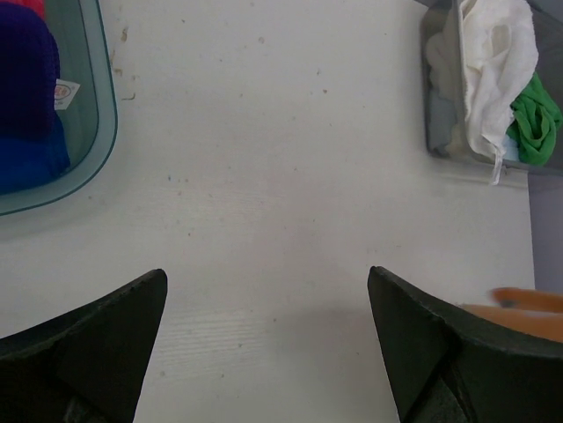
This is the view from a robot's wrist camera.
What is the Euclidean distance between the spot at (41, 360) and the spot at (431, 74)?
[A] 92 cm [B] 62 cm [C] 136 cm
B
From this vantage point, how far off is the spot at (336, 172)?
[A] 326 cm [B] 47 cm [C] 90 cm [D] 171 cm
B
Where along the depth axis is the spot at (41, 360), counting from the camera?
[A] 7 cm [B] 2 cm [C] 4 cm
A
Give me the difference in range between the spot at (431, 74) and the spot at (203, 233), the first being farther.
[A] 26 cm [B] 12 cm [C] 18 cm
C
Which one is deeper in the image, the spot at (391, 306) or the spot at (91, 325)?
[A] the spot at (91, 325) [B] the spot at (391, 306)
B
